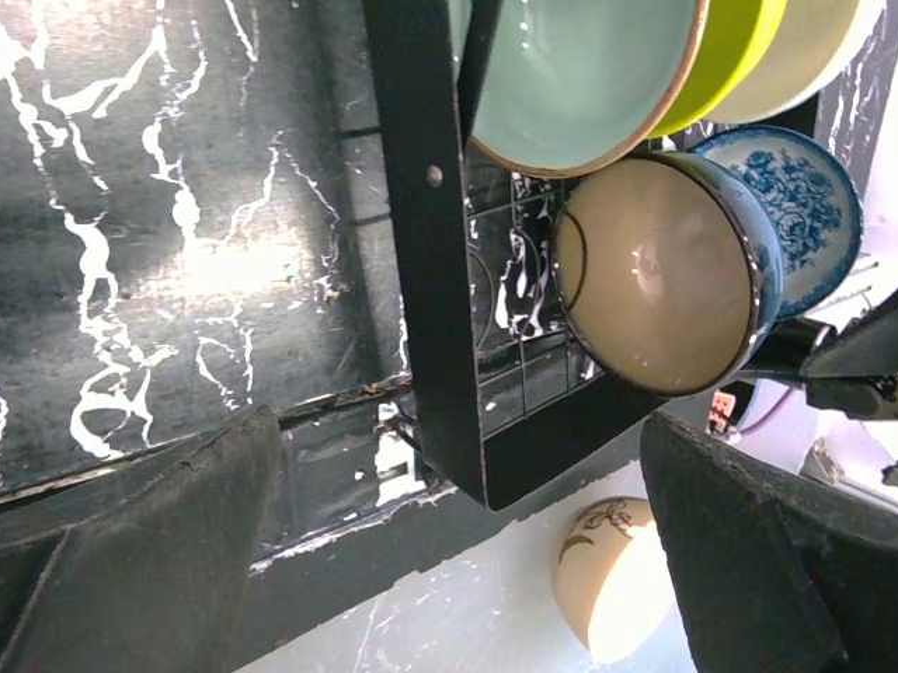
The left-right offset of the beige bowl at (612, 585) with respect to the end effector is 0.095 m right.
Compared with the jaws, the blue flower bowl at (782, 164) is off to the right.
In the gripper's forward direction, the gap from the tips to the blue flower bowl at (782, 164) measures 0.215 m.
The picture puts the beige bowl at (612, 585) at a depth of 0.388 m.
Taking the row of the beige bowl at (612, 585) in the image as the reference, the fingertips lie above it.
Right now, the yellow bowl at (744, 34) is 0.183 m from the gripper tips.
